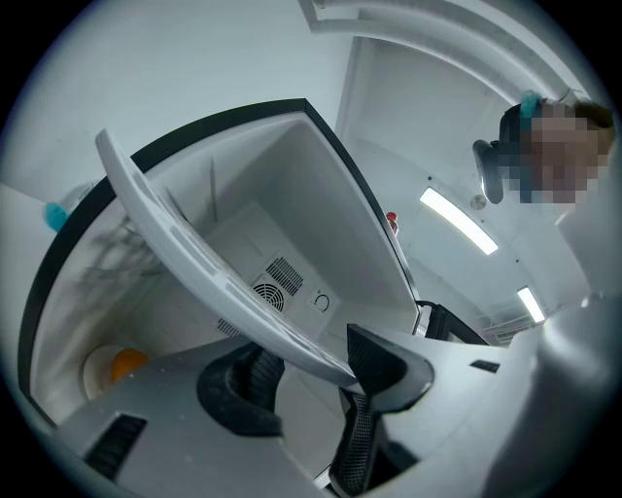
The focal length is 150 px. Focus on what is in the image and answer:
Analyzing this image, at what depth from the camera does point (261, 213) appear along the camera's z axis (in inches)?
11.38

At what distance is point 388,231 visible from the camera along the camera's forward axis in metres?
0.181

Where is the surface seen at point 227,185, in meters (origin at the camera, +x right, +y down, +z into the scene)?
(-0.094, -0.073, 0.142)

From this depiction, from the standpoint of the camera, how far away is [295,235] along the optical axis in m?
0.297

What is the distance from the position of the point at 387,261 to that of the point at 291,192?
0.176 metres

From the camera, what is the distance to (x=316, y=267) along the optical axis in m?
0.343

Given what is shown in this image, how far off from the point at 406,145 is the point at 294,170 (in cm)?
196.3

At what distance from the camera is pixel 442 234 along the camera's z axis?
1.825 meters

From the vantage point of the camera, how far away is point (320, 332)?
0.343 meters

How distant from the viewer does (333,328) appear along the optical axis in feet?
1.097

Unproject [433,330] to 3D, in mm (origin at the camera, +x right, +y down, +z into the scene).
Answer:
(215, 141, 198)

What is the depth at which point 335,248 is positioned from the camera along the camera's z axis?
9.80 inches

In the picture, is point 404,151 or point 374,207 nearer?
point 374,207

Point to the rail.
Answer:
(194, 253)

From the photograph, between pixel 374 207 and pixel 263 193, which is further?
pixel 263 193

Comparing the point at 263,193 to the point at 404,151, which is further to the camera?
the point at 404,151

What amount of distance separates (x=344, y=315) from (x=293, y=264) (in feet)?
0.592

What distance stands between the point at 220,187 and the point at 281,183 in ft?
0.328
